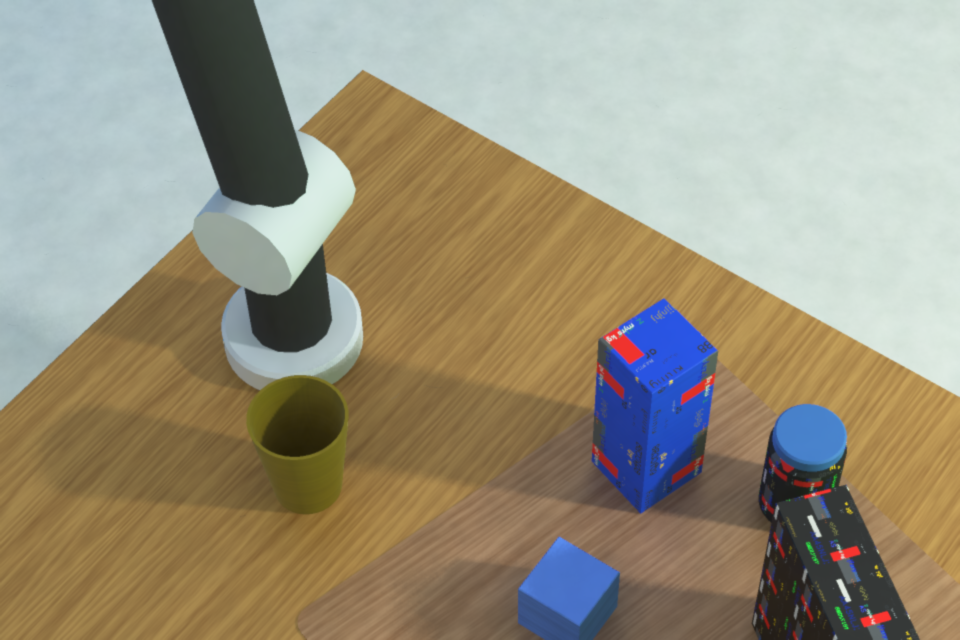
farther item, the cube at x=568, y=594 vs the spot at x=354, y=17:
the spot at x=354, y=17
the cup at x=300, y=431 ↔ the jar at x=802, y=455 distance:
46 centimetres
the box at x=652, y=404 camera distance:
169 centimetres
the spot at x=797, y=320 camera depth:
196 centimetres
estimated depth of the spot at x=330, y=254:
202 centimetres
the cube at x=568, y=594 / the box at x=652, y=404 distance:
18 centimetres
